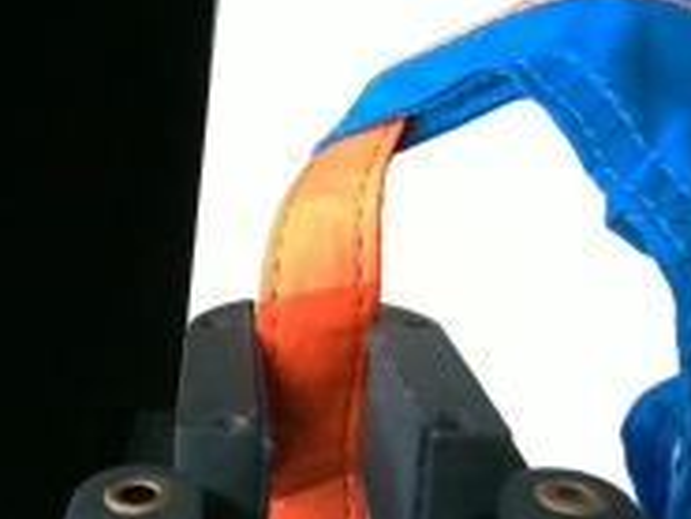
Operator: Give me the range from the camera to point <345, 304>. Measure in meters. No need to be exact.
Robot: 0.11 meters.
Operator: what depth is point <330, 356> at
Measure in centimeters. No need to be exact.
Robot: 11 centimeters.
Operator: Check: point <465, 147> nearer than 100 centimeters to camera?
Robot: Yes.
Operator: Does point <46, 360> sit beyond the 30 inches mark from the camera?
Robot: Yes.
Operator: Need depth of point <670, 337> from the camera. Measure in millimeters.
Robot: 387 millimeters.
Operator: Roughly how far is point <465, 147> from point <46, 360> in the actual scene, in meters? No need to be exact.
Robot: 0.94 meters.
